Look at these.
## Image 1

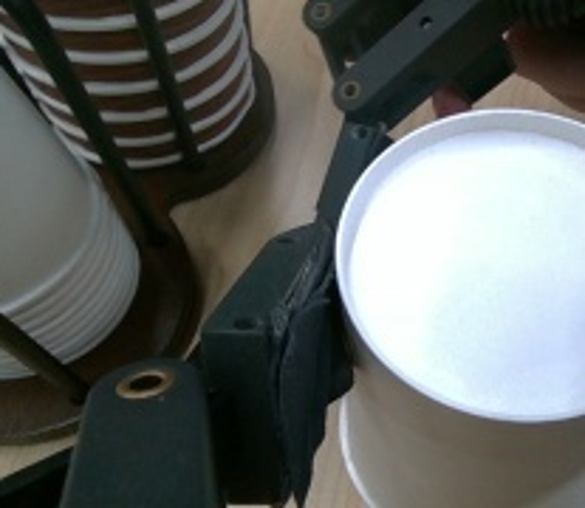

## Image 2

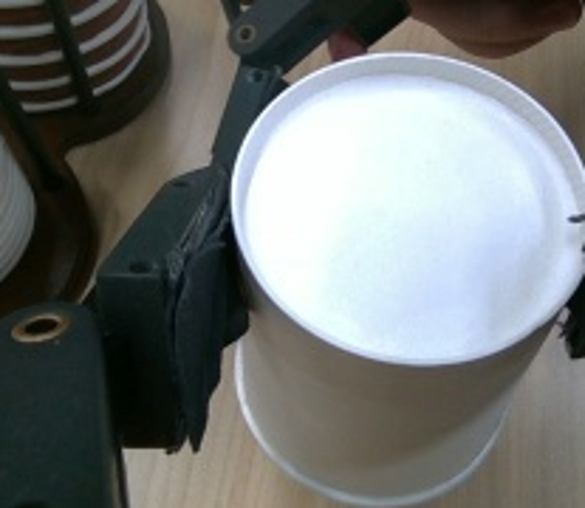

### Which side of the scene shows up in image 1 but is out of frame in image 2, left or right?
left

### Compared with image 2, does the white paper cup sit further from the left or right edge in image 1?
left

